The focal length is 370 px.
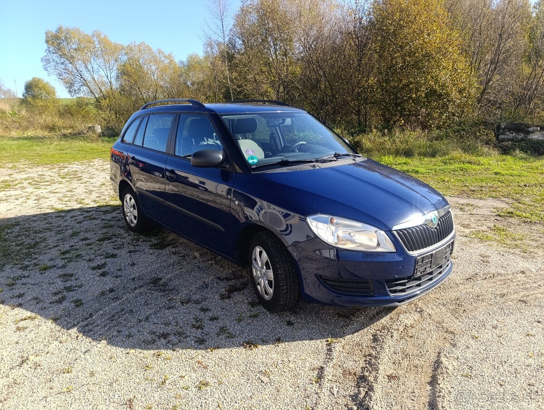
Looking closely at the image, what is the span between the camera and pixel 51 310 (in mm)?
3516

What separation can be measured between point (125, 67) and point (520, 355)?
107ft

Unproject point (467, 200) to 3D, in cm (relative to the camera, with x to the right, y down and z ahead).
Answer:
(382, -9, 716)

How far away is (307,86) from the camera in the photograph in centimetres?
1778

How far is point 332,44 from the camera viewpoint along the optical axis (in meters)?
16.4

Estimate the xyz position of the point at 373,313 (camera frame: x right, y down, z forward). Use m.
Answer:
(0.93, 1.00, 3.35)

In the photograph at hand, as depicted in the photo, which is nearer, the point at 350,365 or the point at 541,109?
the point at 350,365

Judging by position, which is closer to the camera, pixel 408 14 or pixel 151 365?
pixel 151 365

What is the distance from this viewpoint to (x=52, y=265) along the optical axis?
4555 mm

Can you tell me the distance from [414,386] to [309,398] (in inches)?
28.6

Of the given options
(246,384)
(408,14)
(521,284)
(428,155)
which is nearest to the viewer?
(246,384)

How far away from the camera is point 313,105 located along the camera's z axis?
18016 mm

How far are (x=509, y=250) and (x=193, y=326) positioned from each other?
13.2ft

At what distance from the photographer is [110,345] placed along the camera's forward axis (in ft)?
9.74

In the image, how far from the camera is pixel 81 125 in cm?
2609

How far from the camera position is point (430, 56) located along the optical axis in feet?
47.5

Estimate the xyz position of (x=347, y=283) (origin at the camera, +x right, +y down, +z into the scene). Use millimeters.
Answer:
(588, 615, 2869)

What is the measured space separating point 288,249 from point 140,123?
11.7ft

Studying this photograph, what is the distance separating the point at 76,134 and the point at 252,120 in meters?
25.6

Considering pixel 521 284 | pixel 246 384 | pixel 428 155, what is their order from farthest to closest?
1. pixel 428 155
2. pixel 521 284
3. pixel 246 384

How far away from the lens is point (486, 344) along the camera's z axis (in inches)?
113

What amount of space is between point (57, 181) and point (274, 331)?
374 inches
